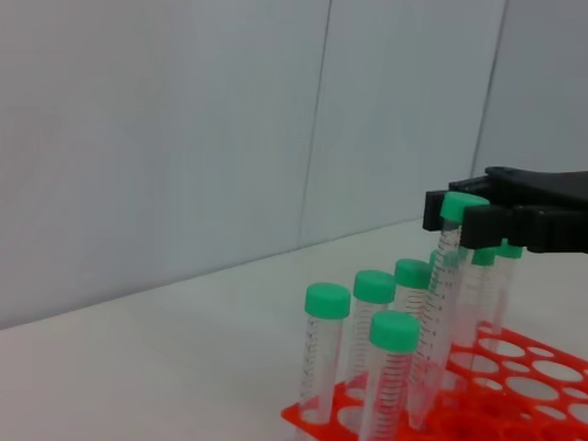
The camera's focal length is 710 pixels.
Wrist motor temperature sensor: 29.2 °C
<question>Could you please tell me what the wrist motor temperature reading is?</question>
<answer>29.2 °C</answer>
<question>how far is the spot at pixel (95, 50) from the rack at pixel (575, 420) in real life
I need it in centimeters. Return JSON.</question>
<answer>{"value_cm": 39}</answer>
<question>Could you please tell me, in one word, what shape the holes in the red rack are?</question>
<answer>Round</answer>
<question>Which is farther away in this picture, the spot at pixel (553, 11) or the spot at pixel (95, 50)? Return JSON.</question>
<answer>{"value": "spot at pixel (553, 11)"}</answer>
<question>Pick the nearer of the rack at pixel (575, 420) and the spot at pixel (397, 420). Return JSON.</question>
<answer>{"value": "spot at pixel (397, 420)"}</answer>
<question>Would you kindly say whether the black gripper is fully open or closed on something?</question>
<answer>Closed on a tube</answer>
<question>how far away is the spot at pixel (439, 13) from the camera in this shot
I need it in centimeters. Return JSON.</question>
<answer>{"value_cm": 85}</answer>
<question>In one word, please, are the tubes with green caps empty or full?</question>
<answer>Empty</answer>
